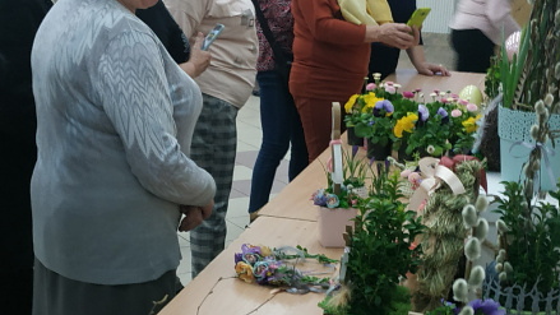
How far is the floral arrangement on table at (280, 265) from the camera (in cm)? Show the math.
Edges: (234, 263), (337, 272)
Physical span ≈ 23.2 cm
Span in the image = √((337 - 234)² + (272 - 263)²) = 103 px
Focal length ≈ 780 px
Distance = focal length × physical span / span in the image = 780 × 23.2 / 103 = 175.7 cm
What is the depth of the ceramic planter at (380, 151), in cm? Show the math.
Edges: (366, 149), (391, 149)
Physical span ≈ 8.4 cm
Span in the image = 391 - 366 = 25 px
Distance = focal length × physical span / span in the image = 780 × 8.4 / 25 = 262.1 cm
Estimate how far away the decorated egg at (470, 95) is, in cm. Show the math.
Edges: (459, 92), (482, 103)
Physical span ≈ 9.8 cm
Span in the image = √((482 - 459)² + (103 - 92)²) = 25 px
Distance = focal length × physical span / span in the image = 780 × 9.8 / 25 = 305.8 cm
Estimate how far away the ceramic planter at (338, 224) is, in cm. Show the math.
Edges: (337, 208), (337, 248)
Physical span ≈ 9.9 cm
Span in the image = 248 - 208 = 40 px
Distance = focal length × physical span / span in the image = 780 × 9.9 / 40 = 193.1 cm
